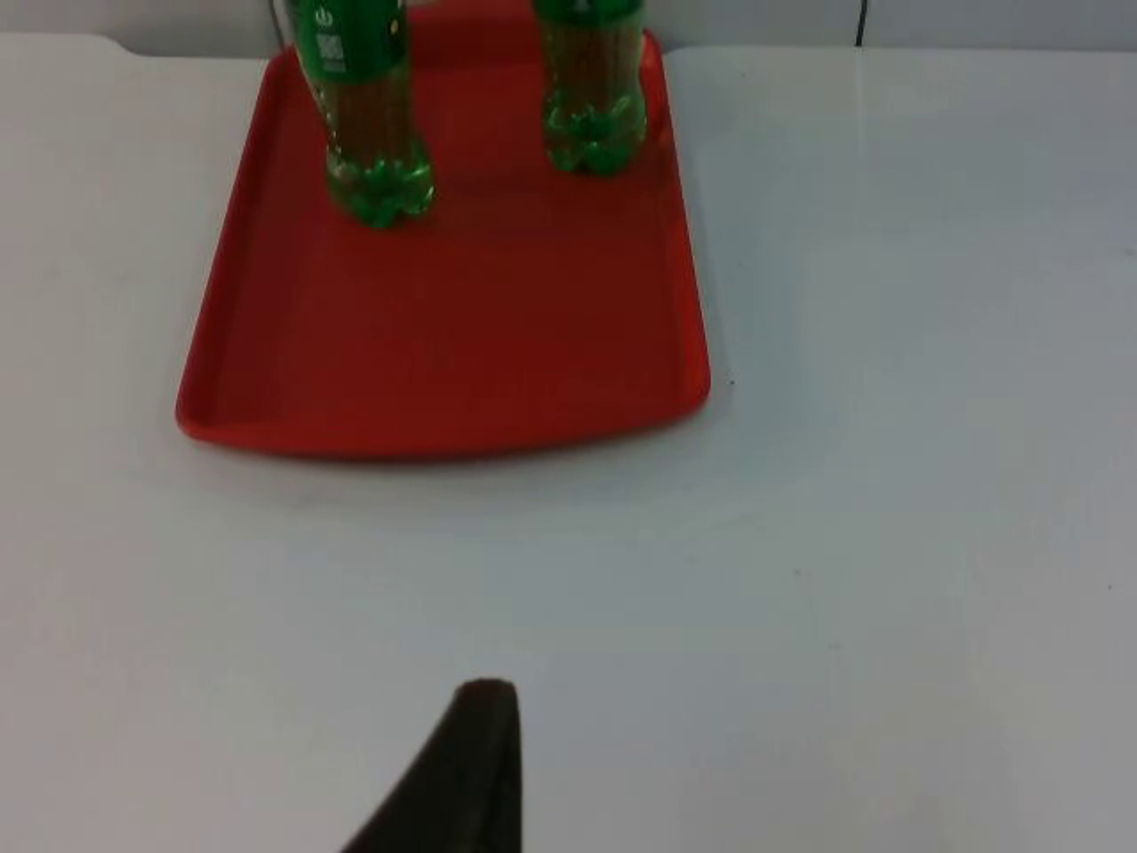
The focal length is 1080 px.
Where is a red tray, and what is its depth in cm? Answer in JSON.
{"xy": [526, 318], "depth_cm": 56.1}
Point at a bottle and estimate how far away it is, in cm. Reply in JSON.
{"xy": [352, 43], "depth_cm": 52.4}
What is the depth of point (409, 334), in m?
0.557
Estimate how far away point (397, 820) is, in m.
0.084
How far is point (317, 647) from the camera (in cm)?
44.4
